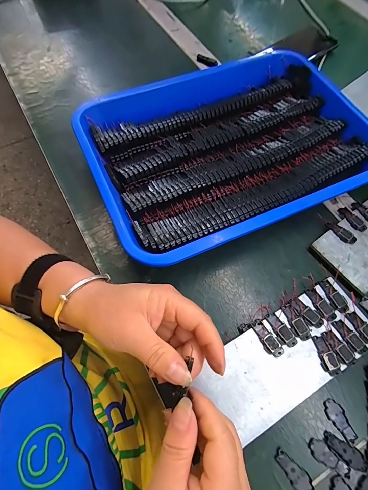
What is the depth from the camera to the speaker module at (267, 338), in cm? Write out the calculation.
Opposite edges: (255, 321), (279, 356)
Real size parallel to the image plane ~ 4.3 cm
Size in pixels = sqrt((279 - 255)**2 + (356 - 321)**2) = 42 px
Focal length ~ 260 px
Distance = focal length * real size / size in pixels = 260 * 4.3 / 42 = 26.6 cm
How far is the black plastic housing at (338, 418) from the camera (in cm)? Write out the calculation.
Opposite edges: (325, 400), (357, 440)
Real size parallel to the image plane ~ 4.8 cm
Size in pixels = sqrt((357 - 325)**2 + (440 - 400)**2) = 51 px
Distance = focal length * real size / size in pixels = 260 * 4.8 / 51 = 24.5 cm
